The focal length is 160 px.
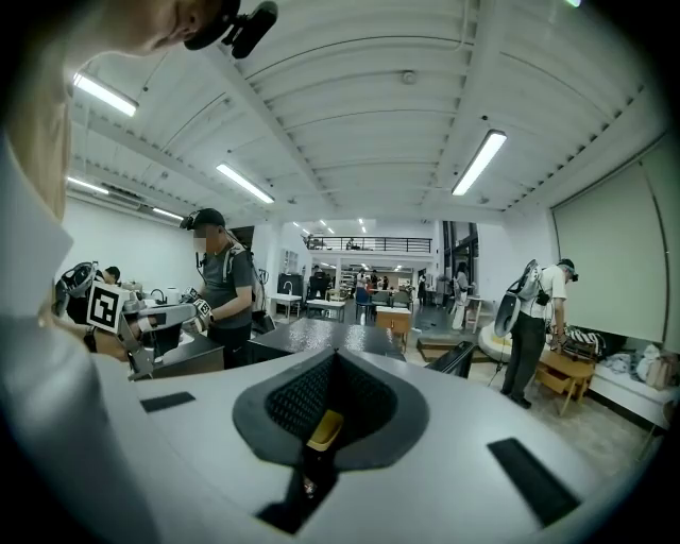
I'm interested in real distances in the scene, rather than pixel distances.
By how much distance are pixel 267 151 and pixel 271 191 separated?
3.794 ft

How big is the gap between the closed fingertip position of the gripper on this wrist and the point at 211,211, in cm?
113.2

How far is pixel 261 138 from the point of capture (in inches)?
60.93

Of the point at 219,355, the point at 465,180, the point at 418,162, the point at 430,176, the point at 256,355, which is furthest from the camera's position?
the point at 430,176

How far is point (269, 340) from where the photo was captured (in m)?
0.384

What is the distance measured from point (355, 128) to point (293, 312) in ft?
11.819

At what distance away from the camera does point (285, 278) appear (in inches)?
147.85

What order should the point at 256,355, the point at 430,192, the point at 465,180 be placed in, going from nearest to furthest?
the point at 256,355
the point at 465,180
the point at 430,192

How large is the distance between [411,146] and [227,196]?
3.385 meters

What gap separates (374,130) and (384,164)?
0.613 metres

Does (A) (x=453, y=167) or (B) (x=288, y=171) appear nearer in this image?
(A) (x=453, y=167)

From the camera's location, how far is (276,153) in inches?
72.99

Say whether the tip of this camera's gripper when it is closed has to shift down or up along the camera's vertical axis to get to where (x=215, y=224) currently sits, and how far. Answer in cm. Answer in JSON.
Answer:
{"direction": "up", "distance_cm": 33.7}

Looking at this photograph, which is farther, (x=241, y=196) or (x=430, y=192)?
(x=241, y=196)

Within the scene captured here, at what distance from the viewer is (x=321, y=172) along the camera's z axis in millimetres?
2301

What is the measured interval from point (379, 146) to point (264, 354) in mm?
2294

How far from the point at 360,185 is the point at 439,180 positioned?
1.285 m

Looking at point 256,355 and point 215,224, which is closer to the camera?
point 256,355

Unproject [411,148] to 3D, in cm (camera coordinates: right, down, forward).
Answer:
(89.9, -152.6, 160.9)

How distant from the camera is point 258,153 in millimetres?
1817

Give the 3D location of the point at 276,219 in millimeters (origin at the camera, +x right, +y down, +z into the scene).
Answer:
(-1587, -1314, 3829)

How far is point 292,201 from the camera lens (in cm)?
261.7

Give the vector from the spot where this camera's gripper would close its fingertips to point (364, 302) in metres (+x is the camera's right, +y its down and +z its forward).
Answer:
(0.650, 0.730, 3.841)

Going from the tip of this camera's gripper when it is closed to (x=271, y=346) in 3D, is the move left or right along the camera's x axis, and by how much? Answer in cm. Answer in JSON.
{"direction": "left", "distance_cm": 15.6}

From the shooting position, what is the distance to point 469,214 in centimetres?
270.4

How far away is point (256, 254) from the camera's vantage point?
165.04 inches

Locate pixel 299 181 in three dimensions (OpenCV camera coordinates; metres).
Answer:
(-0.703, -1.576, 2.558)
